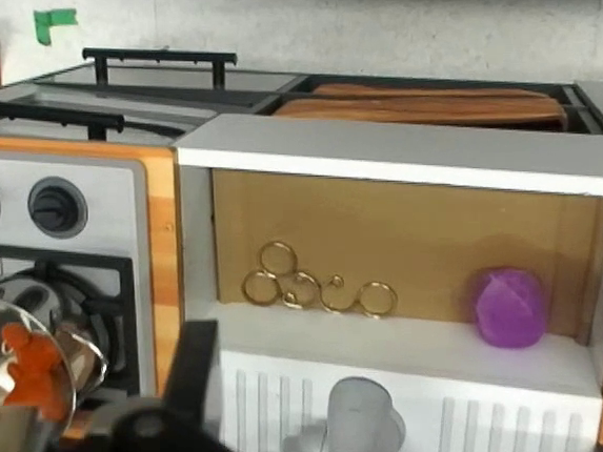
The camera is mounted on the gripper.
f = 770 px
If this image were shown on a transparent display and viewed from its back, is the purple toy to the right or left of the tap? -> Left
To shove the purple toy toward the middle of the image, which side of it do you press on, left or right? -> Right
